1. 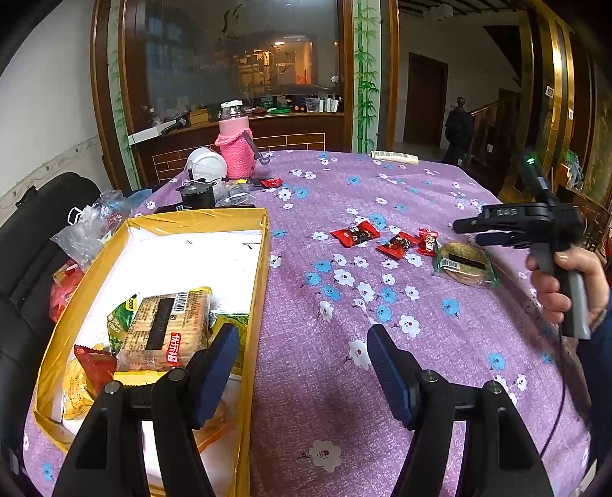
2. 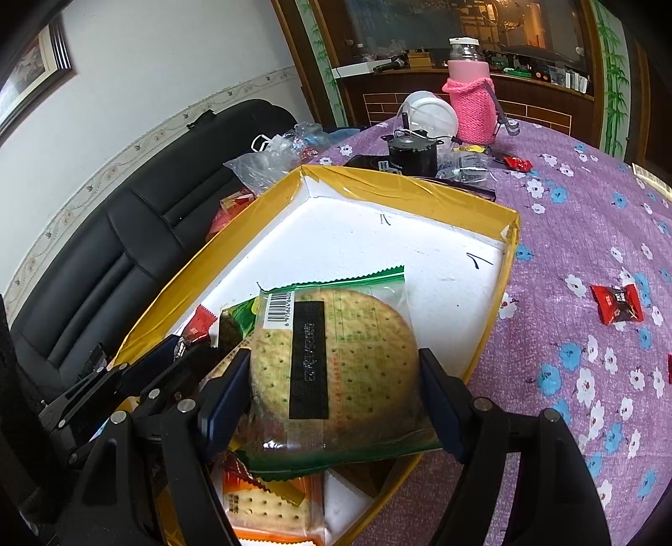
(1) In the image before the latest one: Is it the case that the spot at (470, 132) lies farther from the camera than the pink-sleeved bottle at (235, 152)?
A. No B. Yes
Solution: B
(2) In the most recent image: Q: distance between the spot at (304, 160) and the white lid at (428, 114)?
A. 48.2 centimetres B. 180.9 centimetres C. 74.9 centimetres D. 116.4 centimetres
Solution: C
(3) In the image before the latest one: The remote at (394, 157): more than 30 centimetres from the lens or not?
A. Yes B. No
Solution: A
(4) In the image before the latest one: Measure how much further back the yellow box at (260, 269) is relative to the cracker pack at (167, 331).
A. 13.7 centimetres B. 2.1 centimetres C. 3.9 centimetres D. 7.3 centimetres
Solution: D
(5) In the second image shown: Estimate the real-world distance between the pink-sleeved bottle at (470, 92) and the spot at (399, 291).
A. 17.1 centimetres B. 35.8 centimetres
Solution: B
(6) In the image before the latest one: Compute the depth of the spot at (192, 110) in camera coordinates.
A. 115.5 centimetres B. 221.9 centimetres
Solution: A
